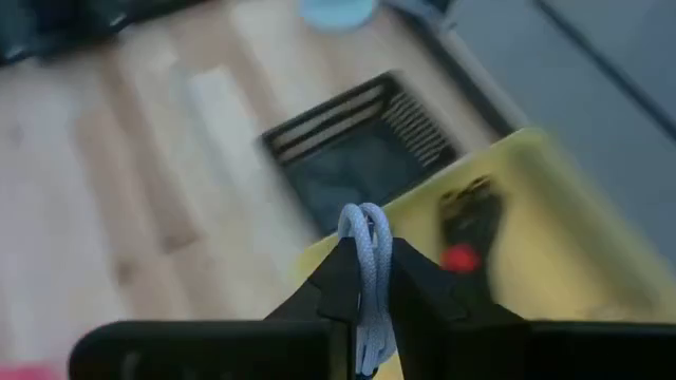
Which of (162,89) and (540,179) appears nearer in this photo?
(540,179)

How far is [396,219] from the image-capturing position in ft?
1.059

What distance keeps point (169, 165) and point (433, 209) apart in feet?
0.885

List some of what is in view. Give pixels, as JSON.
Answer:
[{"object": "white cord", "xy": [367, 264]}]

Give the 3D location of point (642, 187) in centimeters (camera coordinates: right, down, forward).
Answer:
(34.0, -0.5, 38.2)

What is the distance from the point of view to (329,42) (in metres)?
0.421

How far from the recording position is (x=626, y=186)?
38.1 cm

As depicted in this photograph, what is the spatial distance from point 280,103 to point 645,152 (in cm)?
43.0

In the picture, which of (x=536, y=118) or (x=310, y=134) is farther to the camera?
(x=536, y=118)

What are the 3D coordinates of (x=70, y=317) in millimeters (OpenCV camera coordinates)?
(-230, 107, 291)

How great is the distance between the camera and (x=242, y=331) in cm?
3.5

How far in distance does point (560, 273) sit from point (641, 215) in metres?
0.137

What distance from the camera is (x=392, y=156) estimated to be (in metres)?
0.363

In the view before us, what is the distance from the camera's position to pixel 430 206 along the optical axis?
340mm

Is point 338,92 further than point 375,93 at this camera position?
Yes

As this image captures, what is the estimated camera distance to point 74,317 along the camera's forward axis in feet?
0.954

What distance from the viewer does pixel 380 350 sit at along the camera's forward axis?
0.341 feet

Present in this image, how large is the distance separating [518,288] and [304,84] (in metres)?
0.306
